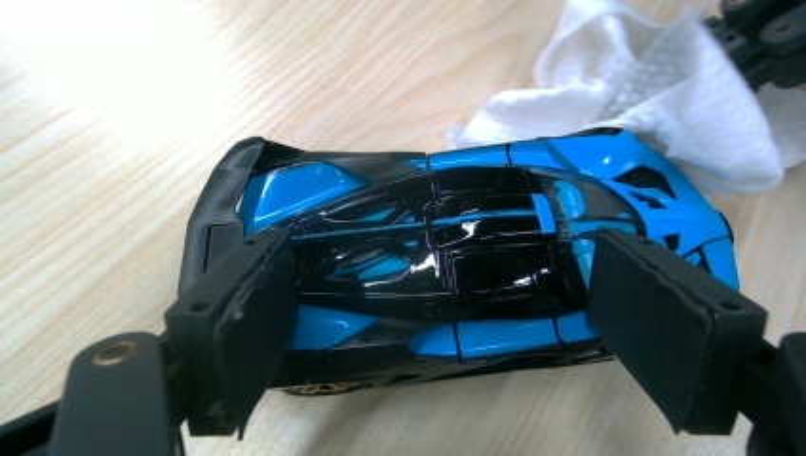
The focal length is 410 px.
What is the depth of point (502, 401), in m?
0.116
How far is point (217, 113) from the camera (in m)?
0.169
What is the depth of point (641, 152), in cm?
12.3
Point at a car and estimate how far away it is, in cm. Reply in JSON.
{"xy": [443, 238], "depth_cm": 10.1}
